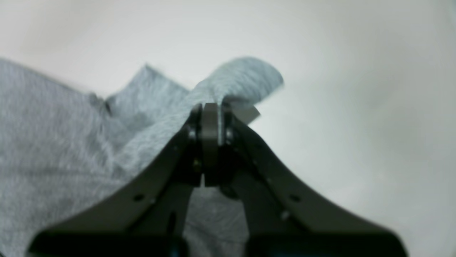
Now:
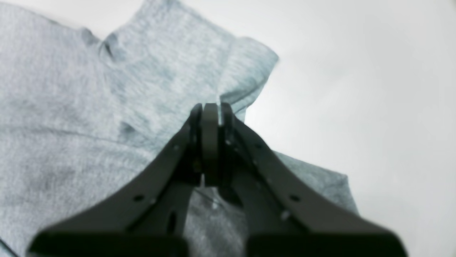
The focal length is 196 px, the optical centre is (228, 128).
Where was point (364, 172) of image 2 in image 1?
hidden
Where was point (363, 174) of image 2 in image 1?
hidden
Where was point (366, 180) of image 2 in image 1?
hidden
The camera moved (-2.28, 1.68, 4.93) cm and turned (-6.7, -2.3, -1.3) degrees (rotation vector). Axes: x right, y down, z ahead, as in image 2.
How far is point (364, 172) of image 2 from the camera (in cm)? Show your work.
Match in image 1: hidden, so can't triangulate
Depth by eye ~ 17.6 cm
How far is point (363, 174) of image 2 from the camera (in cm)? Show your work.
Match in image 1: hidden, so can't triangulate
Depth by eye ~ 17.6 cm
